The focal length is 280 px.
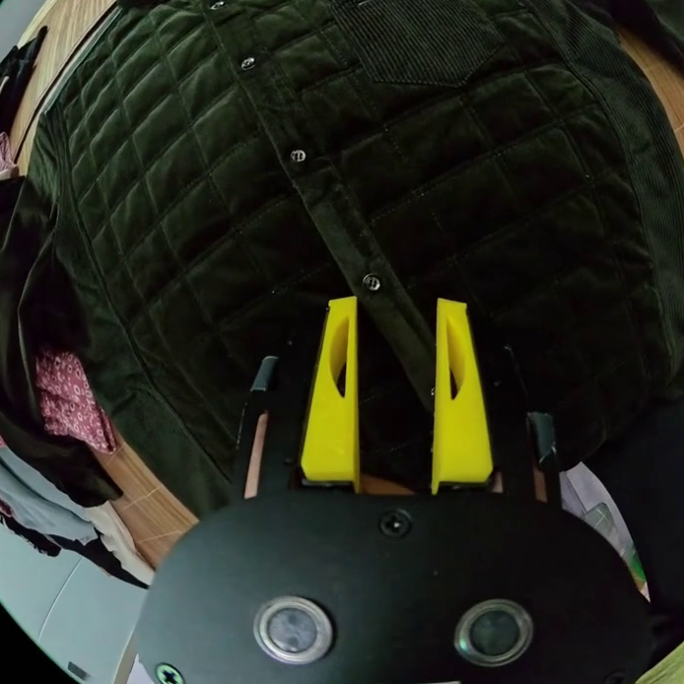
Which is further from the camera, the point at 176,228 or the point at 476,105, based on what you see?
the point at 176,228

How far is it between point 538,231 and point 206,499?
0.33 metres

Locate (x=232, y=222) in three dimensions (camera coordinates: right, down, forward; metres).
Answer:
(-0.064, -0.065, 0.143)

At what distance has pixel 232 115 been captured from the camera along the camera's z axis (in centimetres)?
12.2

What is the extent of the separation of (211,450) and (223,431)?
0.03 metres

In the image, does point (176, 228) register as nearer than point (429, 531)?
No

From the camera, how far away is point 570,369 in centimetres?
13.8

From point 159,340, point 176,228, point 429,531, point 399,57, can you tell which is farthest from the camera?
point 159,340

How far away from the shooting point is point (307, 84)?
0.11 metres

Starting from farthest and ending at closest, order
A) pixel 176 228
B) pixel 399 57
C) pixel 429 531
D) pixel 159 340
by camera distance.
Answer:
pixel 159 340 > pixel 176 228 > pixel 399 57 > pixel 429 531

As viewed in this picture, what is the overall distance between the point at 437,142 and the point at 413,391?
0.14 metres

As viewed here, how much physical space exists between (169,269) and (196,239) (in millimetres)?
31

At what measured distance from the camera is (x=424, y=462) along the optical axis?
176 millimetres

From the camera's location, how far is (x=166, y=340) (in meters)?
0.18

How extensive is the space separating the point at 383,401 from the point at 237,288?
4.28 inches

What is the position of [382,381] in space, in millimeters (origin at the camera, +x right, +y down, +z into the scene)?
(23, 23, 160)

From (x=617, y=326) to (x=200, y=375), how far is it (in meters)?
0.29

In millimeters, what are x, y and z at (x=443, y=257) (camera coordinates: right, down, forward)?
(52, -44, 133)

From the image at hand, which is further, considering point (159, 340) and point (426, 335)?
point (159, 340)

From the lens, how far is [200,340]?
174 millimetres

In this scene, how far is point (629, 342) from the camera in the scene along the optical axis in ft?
0.41

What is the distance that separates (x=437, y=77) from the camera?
0.10 meters

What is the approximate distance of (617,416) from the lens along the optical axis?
0.466ft
